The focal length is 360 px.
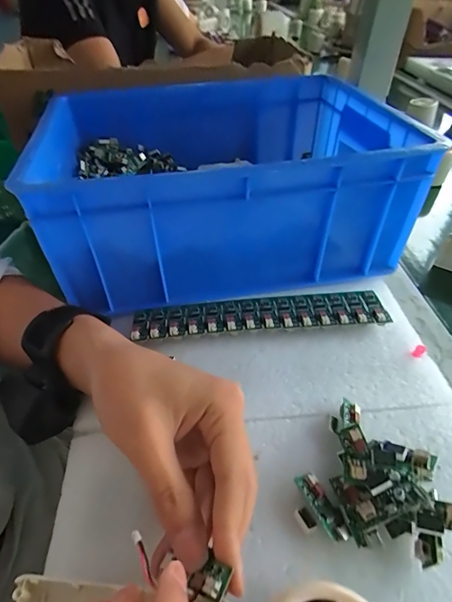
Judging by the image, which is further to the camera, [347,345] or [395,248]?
[395,248]

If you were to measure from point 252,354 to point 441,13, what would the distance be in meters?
1.712

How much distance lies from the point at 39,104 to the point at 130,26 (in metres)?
0.682

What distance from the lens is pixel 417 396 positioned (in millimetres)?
262

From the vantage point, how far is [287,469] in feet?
0.718

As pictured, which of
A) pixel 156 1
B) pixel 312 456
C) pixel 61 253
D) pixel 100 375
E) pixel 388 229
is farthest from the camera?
pixel 156 1

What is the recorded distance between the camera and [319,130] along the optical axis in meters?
0.497

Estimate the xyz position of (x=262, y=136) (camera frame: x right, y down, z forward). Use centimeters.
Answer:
(4.8, -21.3, 49.1)

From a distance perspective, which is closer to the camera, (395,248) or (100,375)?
(100,375)

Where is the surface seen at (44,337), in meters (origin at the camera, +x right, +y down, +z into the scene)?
(-0.126, 0.026, 0.249)

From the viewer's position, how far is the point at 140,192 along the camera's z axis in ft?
0.880

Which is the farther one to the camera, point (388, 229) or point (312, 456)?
point (388, 229)

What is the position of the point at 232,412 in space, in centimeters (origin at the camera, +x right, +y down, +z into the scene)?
(0.3, 6.0, 18.8)

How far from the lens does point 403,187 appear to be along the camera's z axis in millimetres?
302

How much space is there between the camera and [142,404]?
186 mm

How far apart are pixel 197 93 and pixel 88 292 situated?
0.304m

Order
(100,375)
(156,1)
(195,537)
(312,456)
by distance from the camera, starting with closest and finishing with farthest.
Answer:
1. (195,537)
2. (100,375)
3. (312,456)
4. (156,1)

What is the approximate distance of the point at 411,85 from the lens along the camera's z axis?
1.146 meters

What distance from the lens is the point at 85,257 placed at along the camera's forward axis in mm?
296

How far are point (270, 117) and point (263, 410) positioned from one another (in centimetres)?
39.0

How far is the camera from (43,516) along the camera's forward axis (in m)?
0.311

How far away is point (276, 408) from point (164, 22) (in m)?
1.195

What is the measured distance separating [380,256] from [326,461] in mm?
224
